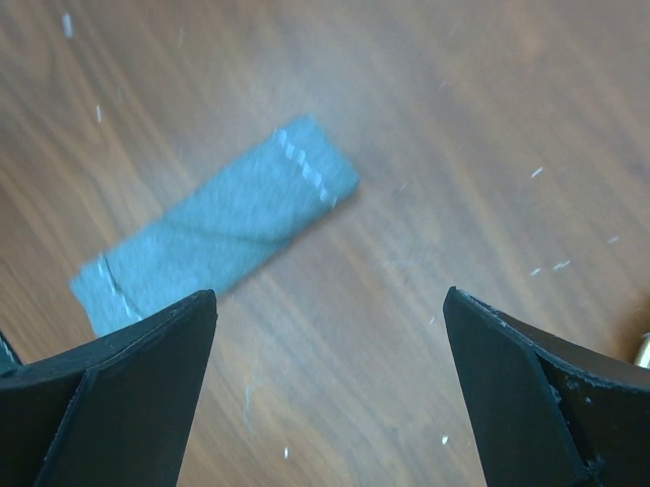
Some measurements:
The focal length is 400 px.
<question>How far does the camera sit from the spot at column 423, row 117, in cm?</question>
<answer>Approx. 34.7 centimetres.</answer>
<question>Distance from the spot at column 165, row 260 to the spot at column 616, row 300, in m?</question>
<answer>Approx. 0.384 metres.</answer>
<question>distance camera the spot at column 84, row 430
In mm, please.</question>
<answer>Approx. 71 millimetres.</answer>
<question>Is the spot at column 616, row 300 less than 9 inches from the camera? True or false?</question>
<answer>False.</answer>
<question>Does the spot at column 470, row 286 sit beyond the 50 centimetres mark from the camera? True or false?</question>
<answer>False.</answer>
